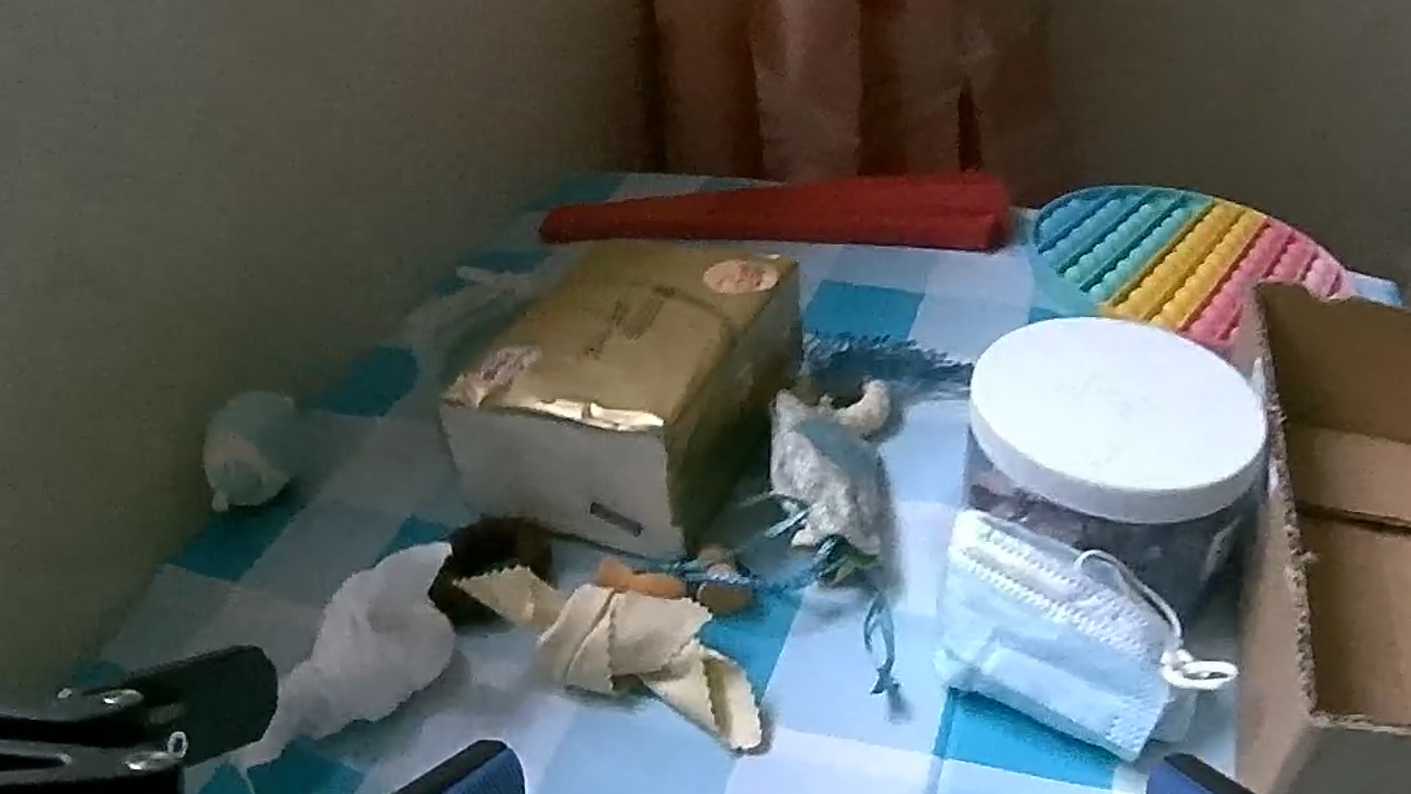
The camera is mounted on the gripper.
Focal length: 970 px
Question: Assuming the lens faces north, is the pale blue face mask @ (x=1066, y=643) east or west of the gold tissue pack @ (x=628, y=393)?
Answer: east

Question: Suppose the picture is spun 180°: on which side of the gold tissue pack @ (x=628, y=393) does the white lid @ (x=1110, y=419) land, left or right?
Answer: left

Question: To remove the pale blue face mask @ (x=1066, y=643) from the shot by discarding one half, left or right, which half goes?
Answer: right

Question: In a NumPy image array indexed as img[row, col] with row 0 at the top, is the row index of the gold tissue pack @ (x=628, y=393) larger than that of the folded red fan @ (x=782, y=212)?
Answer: yes

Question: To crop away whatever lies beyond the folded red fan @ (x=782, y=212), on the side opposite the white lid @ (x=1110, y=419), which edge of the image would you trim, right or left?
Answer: left

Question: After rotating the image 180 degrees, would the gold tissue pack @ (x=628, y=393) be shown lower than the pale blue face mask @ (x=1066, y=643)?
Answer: yes

